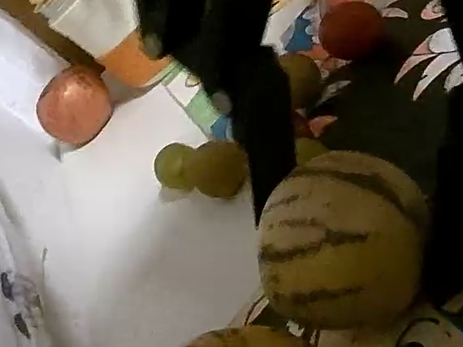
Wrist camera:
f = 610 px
Input: Determine whether the striped yellow melon at pixel (341, 232) is narrower than 2.1 centimetres.
Output: no
Input: Camera distance of the striped yellow melon at pixel (341, 232) (centimeters)? A rough figure will do. Write numbers in words.
Output: fifteen centimetres
